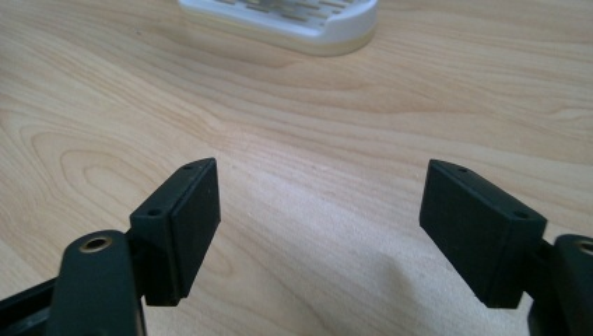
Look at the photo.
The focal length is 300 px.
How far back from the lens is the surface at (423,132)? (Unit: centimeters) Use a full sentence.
Relative to the camera, the surface at (423,132) sits at a depth of 17 centimeters.
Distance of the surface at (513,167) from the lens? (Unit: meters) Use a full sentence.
From the viewpoint of this photo, the surface at (513,167) is 0.15 meters away.
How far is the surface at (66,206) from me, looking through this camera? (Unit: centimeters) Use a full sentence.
Relative to the camera, the surface at (66,206) sits at a depth of 16 centimeters.
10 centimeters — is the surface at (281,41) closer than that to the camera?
No
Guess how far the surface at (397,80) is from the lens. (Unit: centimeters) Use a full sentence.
In this image, the depth of the surface at (397,80) is roughly 19 centimeters.
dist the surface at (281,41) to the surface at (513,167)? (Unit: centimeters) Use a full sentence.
The 3D distance between the surface at (281,41) and the surface at (513,167) comes to 16 centimeters.
